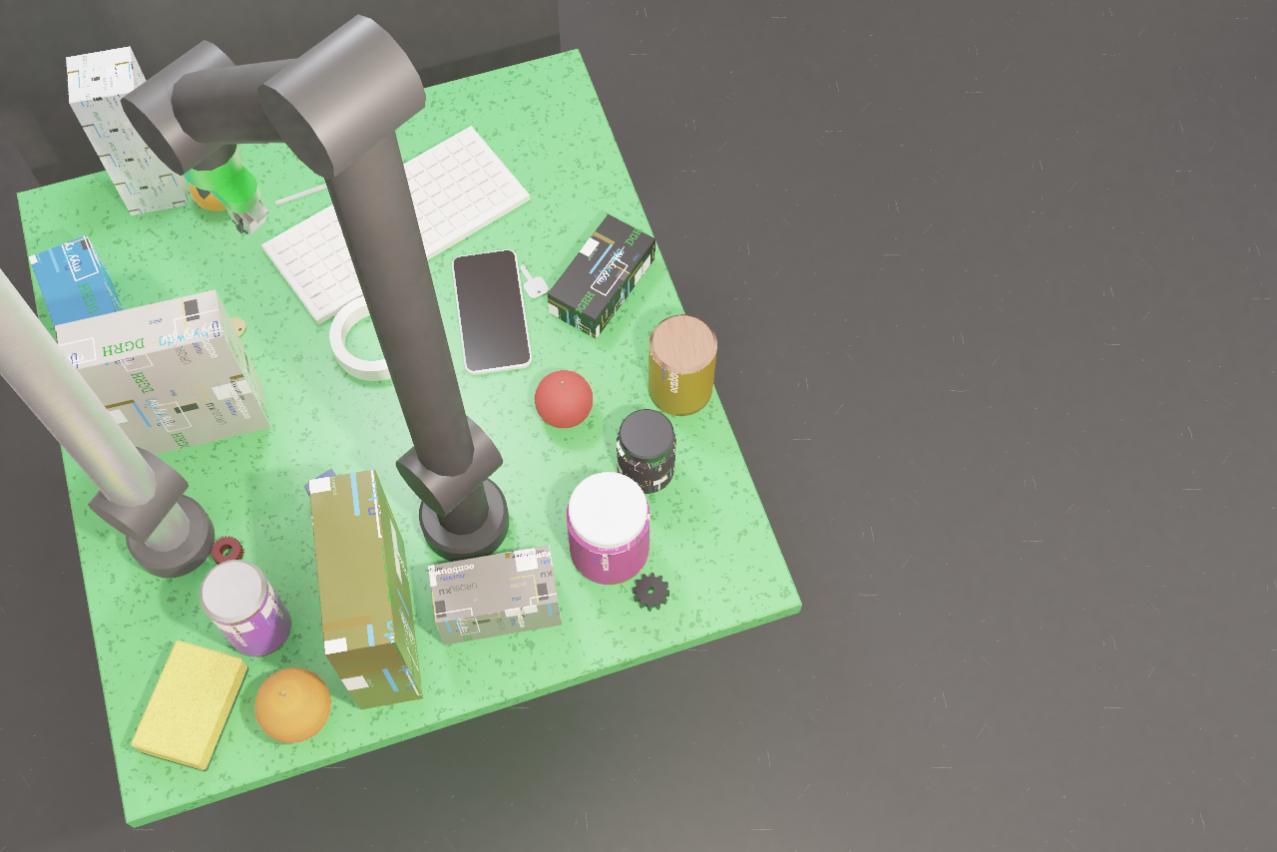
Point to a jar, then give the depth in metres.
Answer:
[609,528], 1.442 metres

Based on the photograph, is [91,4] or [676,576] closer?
[676,576]

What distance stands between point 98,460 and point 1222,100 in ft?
7.179

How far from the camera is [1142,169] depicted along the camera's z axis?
260.7 cm

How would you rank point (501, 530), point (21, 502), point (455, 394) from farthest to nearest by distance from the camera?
1. point (21, 502)
2. point (501, 530)
3. point (455, 394)

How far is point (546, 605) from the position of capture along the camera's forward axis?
1454 millimetres

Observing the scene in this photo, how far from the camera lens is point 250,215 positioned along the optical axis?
1277mm

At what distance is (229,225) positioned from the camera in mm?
1741

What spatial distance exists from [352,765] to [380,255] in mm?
1274

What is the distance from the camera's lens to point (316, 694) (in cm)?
142.6

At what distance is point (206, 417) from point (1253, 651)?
1.601 m

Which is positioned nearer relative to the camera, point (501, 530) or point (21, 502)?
point (501, 530)

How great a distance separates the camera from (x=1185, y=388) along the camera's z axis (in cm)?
240.9

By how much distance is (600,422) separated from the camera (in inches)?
63.99

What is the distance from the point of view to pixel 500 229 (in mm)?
1739

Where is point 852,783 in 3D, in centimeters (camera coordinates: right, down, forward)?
(31.7, 52.9, 211.7)

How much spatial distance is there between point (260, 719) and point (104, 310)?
511mm

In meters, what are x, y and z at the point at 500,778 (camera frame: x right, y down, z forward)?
(-0.205, 0.522, 2.119)
